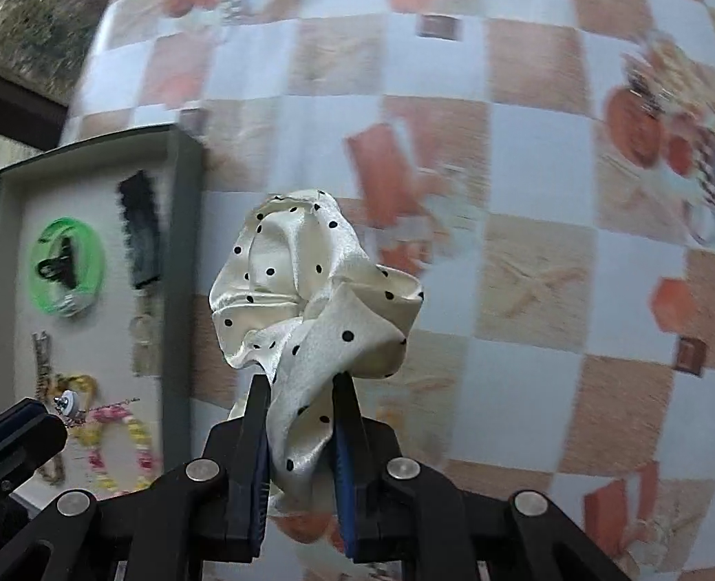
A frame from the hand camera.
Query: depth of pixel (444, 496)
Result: The camera is separated from pixel (444, 496) by 7.0 cm.
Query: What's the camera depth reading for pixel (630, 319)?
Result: The depth of pixel (630, 319) is 19.8 cm.
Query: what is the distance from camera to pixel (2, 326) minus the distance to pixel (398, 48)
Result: With pixel (398, 48) set to zero depth, pixel (2, 326) sits at 4.0 cm.
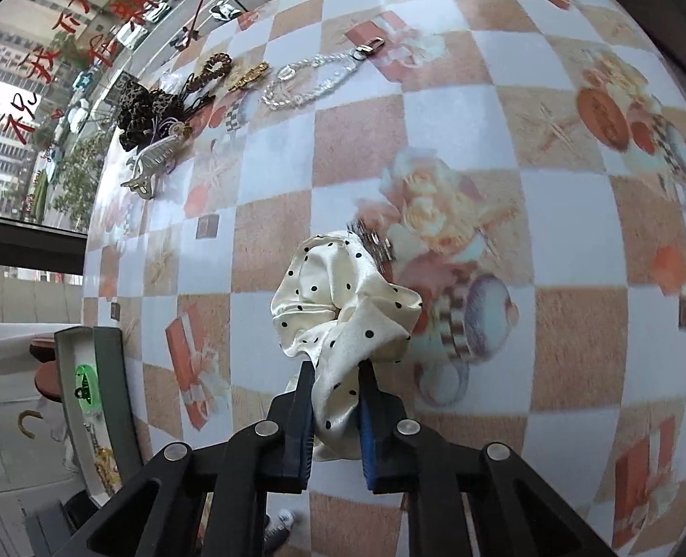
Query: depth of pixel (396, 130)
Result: The camera is separated from pixel (396, 130) by 17.1 cm.
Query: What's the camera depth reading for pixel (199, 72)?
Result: The depth of pixel (199, 72) is 27.8 cm.
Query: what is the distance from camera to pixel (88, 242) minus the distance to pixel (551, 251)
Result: With pixel (551, 251) set to zero depth, pixel (88, 242) sits at 19.8 cm.
